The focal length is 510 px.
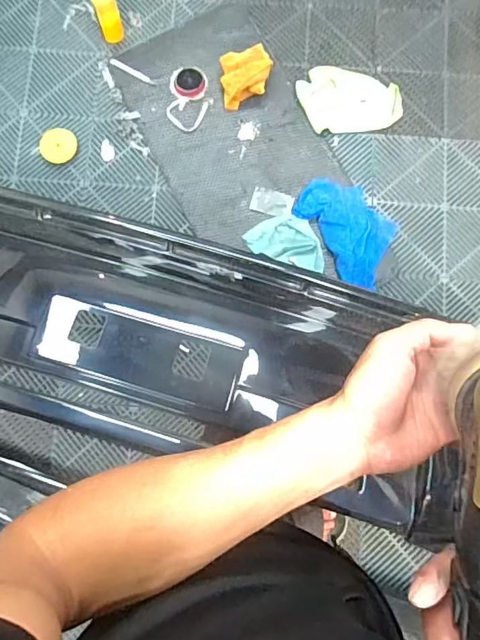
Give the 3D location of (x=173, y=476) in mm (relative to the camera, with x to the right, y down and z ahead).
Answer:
(-44, 102, 337)

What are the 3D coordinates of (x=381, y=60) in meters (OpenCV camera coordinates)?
(0.392, -0.725, 1.429)

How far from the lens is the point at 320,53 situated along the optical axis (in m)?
1.434

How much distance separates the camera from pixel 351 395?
0.350 m

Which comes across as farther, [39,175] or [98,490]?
[39,175]

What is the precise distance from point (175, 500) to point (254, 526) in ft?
0.188

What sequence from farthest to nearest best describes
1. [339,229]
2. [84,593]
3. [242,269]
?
[339,229] > [242,269] > [84,593]

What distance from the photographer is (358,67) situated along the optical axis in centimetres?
143.5

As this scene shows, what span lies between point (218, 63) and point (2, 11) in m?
0.628

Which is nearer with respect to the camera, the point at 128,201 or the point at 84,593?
the point at 84,593

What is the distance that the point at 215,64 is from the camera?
136.0 centimetres

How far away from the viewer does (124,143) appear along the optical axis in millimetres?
1362

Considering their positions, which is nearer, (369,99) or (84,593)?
(84,593)

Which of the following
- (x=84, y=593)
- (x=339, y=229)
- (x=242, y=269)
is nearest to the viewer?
(x=84, y=593)

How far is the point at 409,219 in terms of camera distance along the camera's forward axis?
1381mm

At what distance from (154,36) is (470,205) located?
3.224 feet

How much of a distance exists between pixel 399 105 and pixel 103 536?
1393mm

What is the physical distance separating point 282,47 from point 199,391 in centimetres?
107.1

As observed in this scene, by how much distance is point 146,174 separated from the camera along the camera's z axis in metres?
1.359

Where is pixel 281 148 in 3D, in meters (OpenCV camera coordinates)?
(0.111, -0.468, 1.388)

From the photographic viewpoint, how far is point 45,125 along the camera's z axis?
1.366m

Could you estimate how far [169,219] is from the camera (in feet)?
4.341

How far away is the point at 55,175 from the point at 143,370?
757mm
